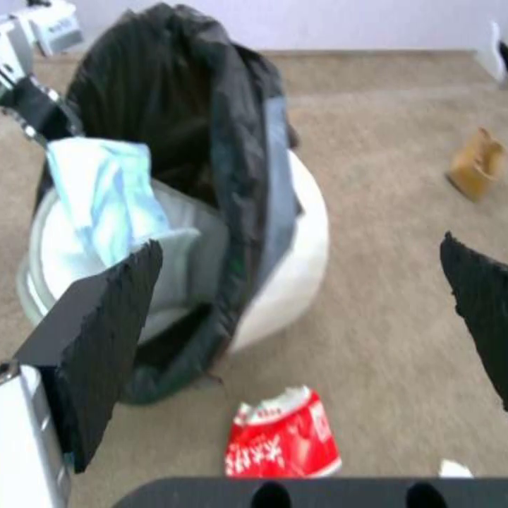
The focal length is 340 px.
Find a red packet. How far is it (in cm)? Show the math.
Position in the image: (280, 438)
Edge pixels: (231, 432), (331, 432)
Size in the image = 331 - 231 = 100 px
Actual size ≈ 14.4 cm
Distance = focal length · actual size / size in the image = 340 · 14.4 / 100 = 49.0 cm
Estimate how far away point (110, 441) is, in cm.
44.8
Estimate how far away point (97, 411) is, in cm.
8.5
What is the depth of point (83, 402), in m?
0.078
